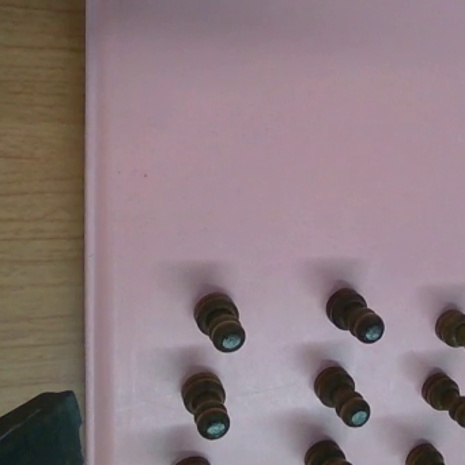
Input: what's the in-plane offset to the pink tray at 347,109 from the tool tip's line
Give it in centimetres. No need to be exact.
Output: Right by 2 cm, up by 3 cm
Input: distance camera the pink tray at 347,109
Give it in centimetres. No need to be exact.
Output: 20 cm
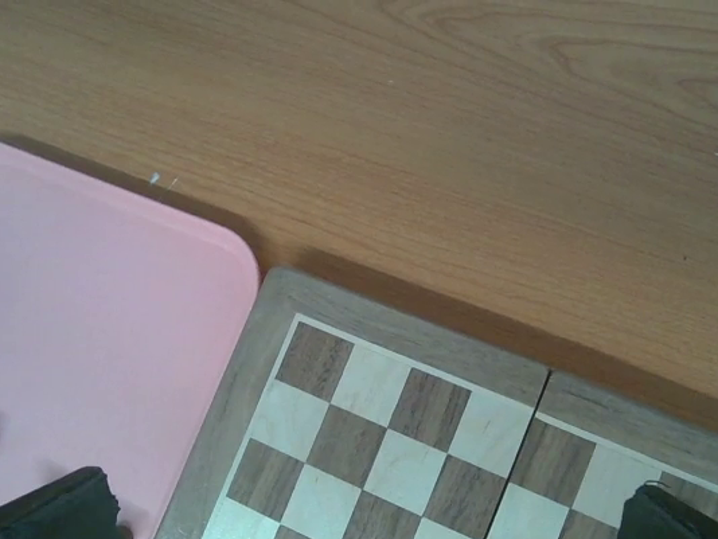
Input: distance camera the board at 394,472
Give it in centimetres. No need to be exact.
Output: 24 cm
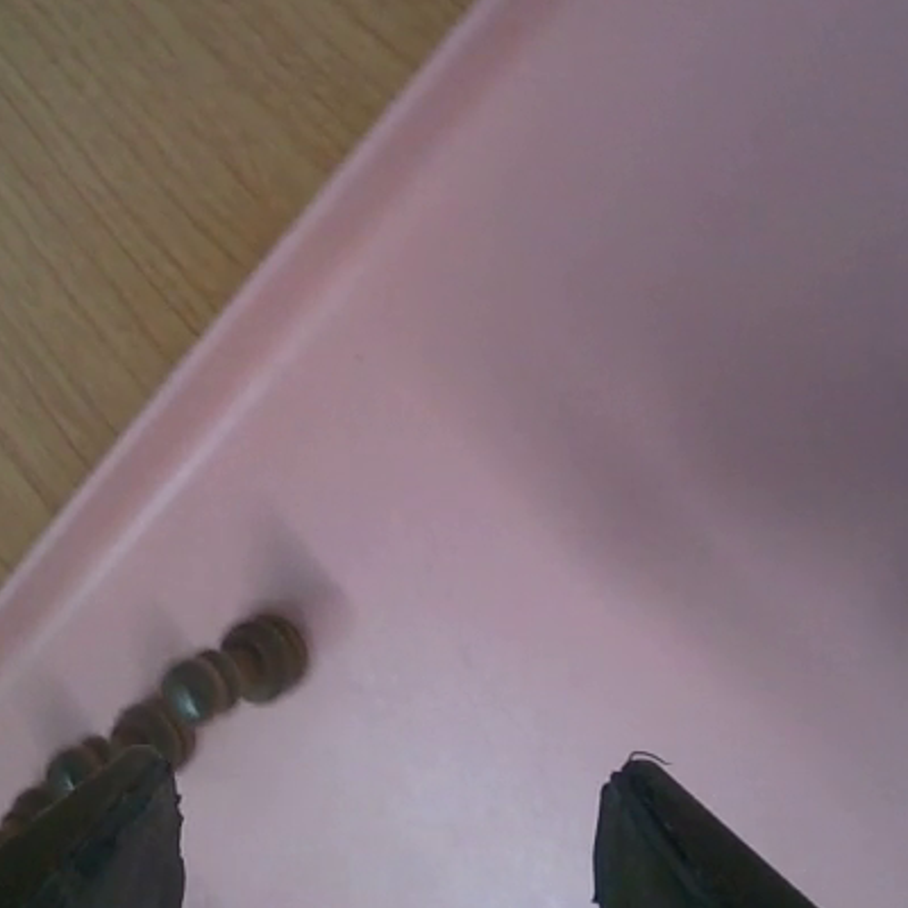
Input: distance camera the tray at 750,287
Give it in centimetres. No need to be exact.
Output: 12 cm
